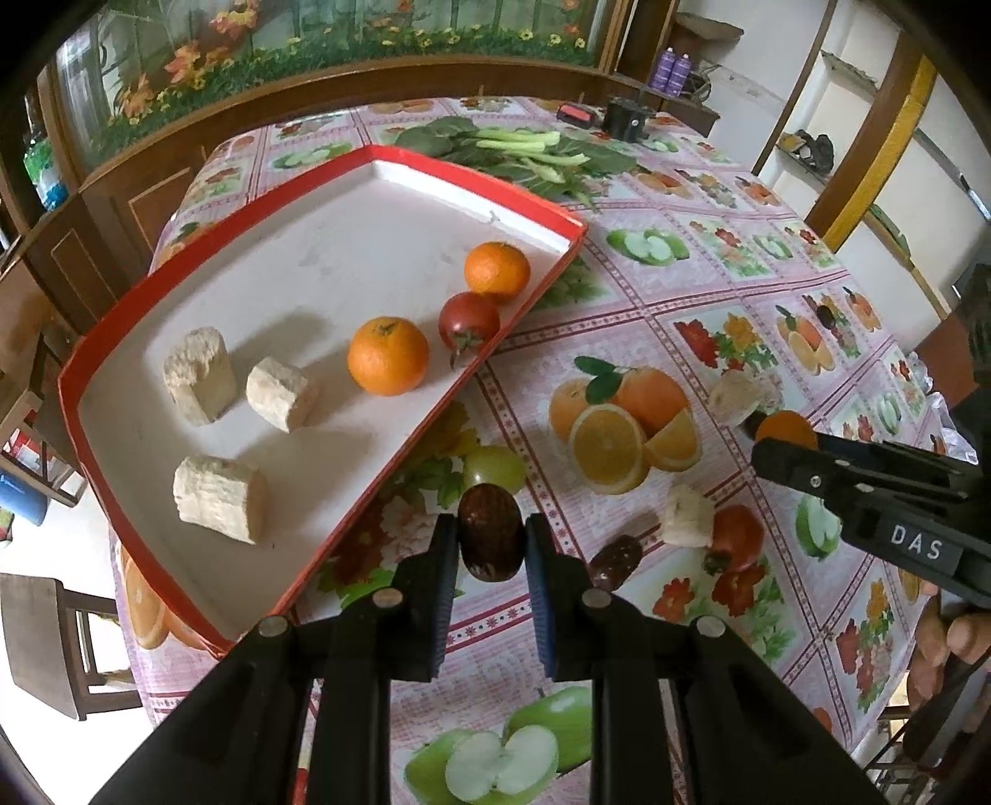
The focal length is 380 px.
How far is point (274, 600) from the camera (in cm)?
11.9
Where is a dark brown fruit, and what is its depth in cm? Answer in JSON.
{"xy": [490, 533], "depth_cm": 11.0}
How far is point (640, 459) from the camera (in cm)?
17.9
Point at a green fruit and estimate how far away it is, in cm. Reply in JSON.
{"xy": [494, 469], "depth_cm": 14.8}
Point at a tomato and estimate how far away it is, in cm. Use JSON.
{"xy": [469, 321], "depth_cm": 16.4}
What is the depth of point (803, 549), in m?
0.164
